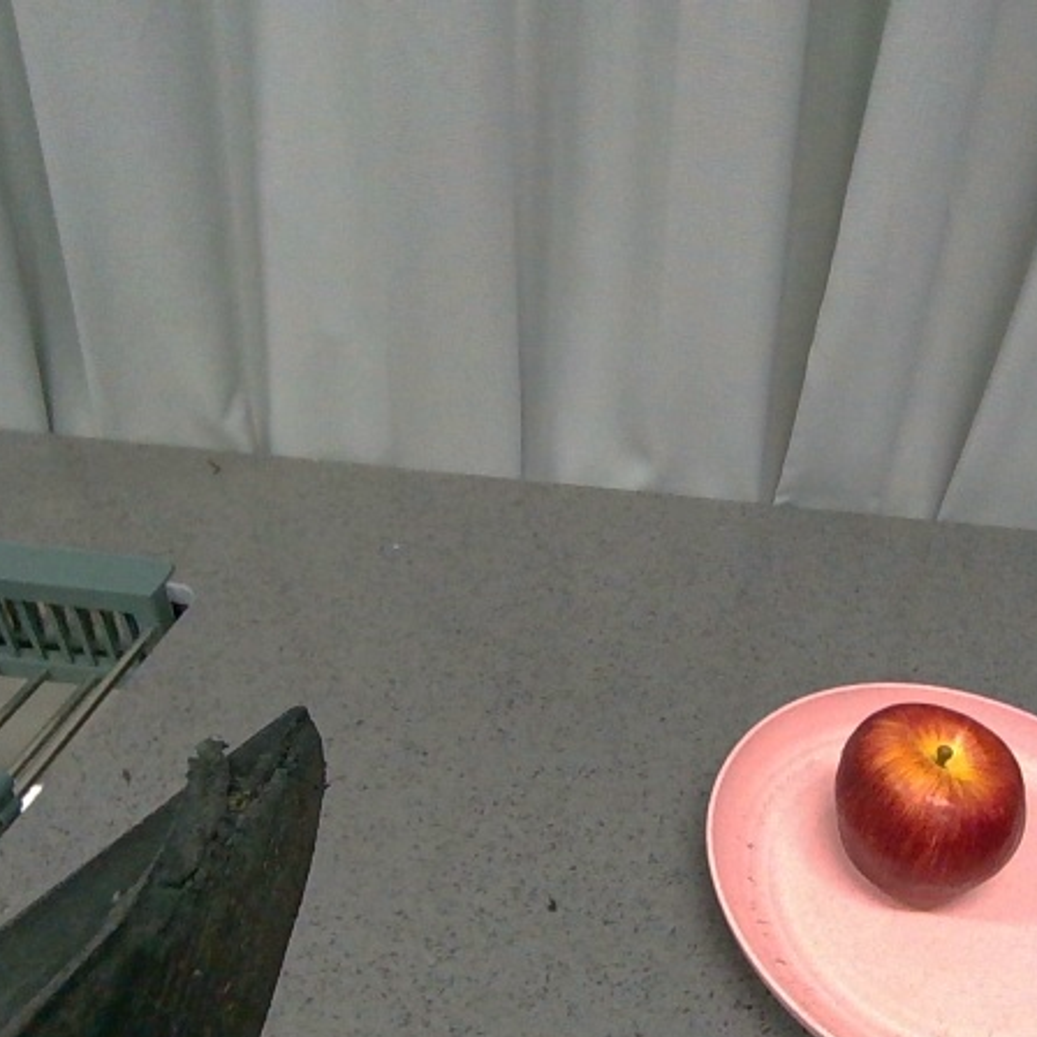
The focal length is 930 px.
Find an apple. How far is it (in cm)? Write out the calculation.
Pixel: (927, 804)
Edge pixels: (929, 704), (929, 908)
Span in the image = 908 - 704 = 204 px
Physical span ≈ 8.7 cm
Distance from the camera = focal length · physical span / span in the image = 930 · 8.7 / 204 = 39.7 cm
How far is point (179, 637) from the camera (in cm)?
55.7
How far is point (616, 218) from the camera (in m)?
0.623
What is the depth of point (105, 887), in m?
0.070
